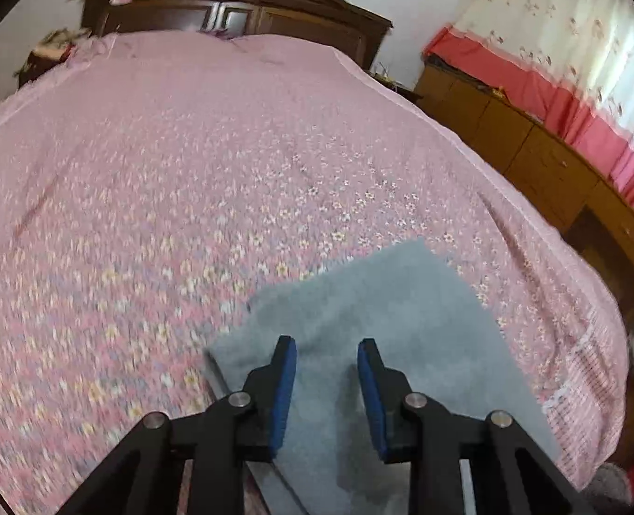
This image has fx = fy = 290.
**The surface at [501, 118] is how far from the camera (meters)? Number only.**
1.53

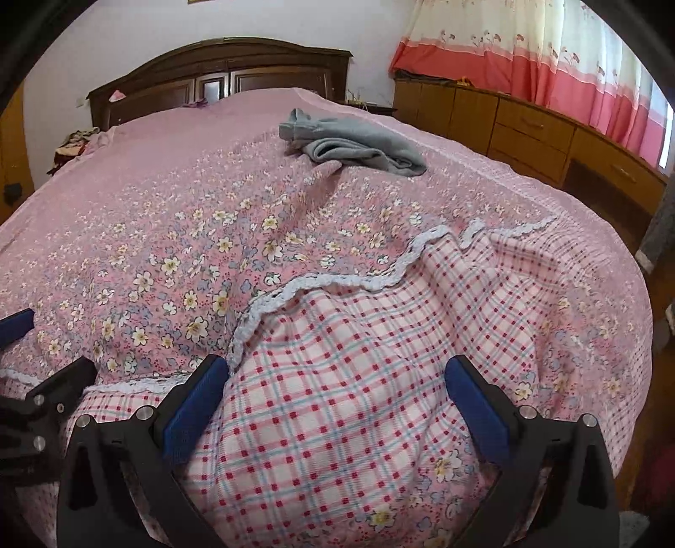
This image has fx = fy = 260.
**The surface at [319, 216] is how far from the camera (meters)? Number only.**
0.19

